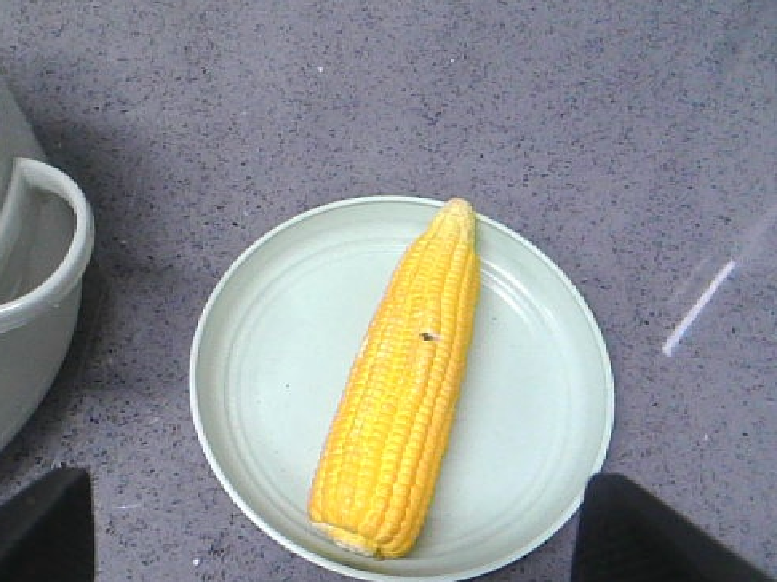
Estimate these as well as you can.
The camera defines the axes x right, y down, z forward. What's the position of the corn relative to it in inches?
[0.7, 1.8, 12.9]

